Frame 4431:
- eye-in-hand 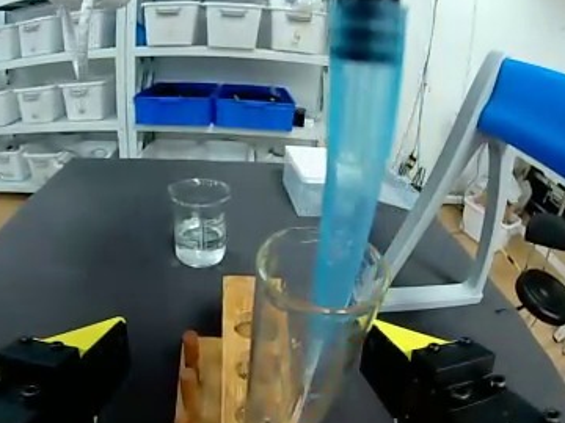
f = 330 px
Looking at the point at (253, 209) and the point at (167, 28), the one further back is the point at (167, 28).
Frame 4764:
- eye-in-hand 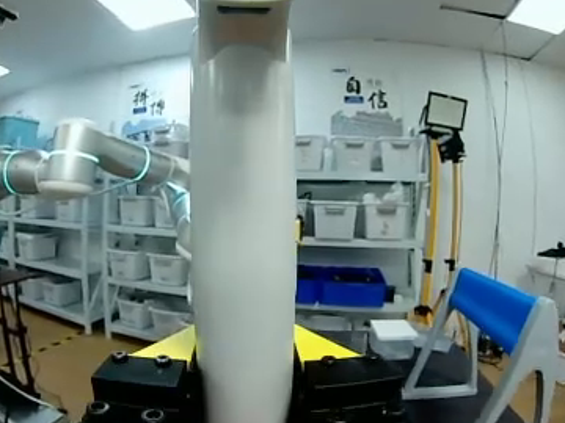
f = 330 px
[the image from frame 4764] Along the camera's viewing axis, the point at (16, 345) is 6 feet out.
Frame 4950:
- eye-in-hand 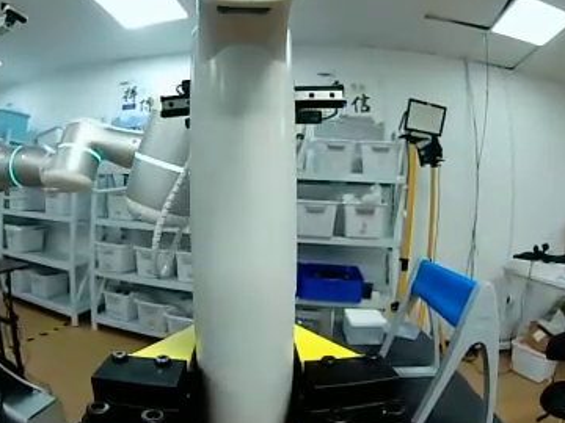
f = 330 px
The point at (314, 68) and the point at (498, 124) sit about 6 feet from each other.
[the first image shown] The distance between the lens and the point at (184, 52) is 5 feet.
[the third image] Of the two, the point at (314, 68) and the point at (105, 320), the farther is the point at (314, 68).
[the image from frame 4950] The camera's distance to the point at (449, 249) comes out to 8 feet.
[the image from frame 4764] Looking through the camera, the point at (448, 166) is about 8 feet away.
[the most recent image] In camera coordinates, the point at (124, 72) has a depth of 10 feet.
